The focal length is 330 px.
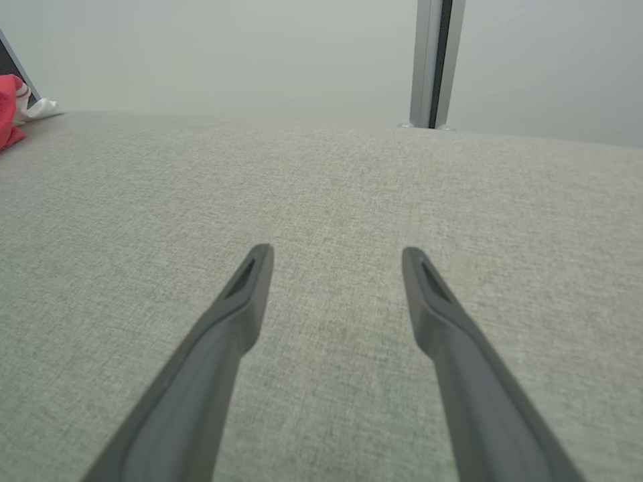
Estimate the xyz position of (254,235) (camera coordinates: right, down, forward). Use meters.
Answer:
(-0.038, -0.003, 0.189)

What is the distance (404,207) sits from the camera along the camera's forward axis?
0.642ft

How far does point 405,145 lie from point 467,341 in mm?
230

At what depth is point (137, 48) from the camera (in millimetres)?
681

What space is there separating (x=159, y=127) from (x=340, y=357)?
333mm

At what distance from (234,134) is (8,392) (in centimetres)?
25.1

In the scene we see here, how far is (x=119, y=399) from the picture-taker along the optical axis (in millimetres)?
126

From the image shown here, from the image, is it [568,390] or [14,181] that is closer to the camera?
[568,390]

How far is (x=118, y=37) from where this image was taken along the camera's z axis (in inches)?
26.76

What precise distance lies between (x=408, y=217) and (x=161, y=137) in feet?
0.86

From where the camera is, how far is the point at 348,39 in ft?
1.72

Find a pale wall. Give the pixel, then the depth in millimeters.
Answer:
[216, 53], 627 millimeters

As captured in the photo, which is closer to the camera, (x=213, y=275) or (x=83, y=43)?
(x=213, y=275)

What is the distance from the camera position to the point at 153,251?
0.615ft

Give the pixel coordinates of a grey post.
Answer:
[433,60]

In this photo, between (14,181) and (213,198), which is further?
(14,181)

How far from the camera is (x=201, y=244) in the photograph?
0.19m

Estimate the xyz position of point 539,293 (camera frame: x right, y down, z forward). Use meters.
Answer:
(0.097, 0.024, 0.139)

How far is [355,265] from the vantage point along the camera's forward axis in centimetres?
16.3
